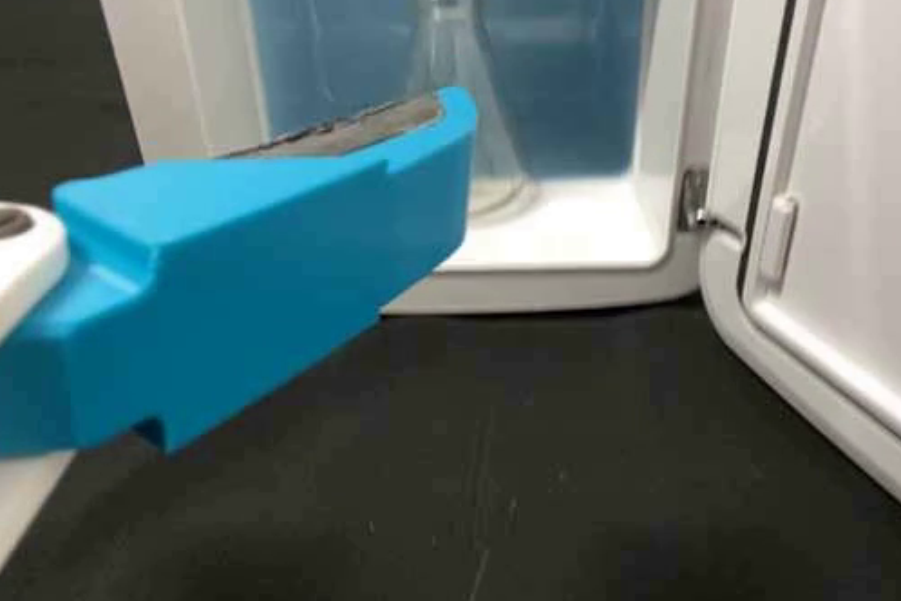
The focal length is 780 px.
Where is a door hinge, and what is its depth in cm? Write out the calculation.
Position in the image: (695, 219)
Edge pixels: (694, 167), (694, 230)
Size in the image = 230 - 167 = 63 px
Physical size ≈ 2.9 cm
Distance from the camera = focal length · physical size / size in the image = 780 · 2.9 / 63 = 35.9 cm
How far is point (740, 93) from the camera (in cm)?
31.3
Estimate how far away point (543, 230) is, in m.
0.400
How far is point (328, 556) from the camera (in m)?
0.277
